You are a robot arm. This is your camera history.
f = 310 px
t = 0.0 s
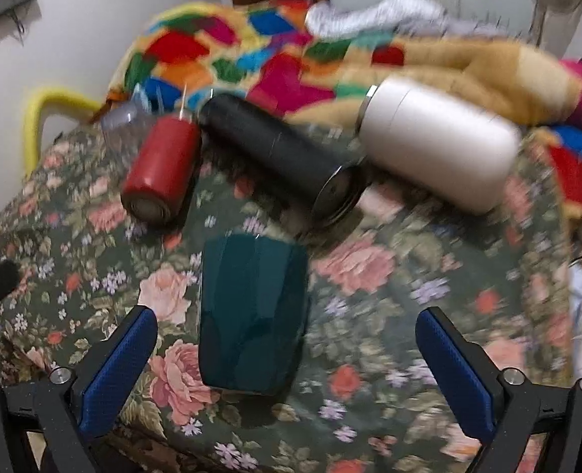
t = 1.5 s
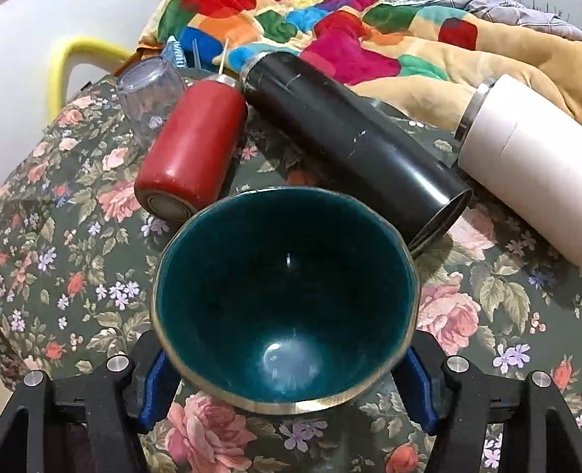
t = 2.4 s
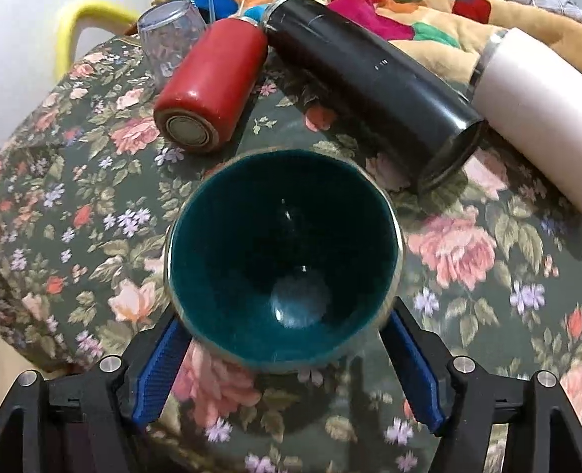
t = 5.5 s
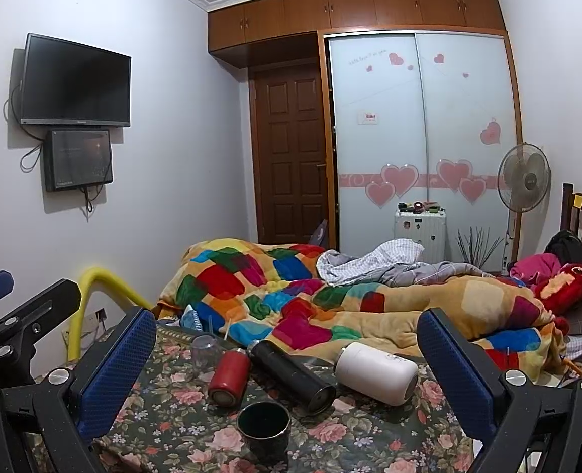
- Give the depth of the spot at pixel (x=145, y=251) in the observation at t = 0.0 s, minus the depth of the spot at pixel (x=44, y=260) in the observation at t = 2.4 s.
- 0.069 m
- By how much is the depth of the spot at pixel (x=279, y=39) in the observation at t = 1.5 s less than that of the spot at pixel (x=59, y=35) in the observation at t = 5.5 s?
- 0.415 m
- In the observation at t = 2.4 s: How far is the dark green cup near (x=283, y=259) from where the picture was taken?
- 0.146 m
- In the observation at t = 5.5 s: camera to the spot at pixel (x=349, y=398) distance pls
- 0.502 m
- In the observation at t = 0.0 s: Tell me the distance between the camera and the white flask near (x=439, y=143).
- 0.219 m
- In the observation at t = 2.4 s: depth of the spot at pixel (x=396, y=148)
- 0.168 m
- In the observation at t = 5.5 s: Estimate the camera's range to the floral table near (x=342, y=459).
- 0.374 m
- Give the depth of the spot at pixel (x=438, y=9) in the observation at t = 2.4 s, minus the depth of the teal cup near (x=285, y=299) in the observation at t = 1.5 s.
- 0.339 m
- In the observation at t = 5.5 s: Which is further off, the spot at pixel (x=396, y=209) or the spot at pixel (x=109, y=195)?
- the spot at pixel (x=396, y=209)
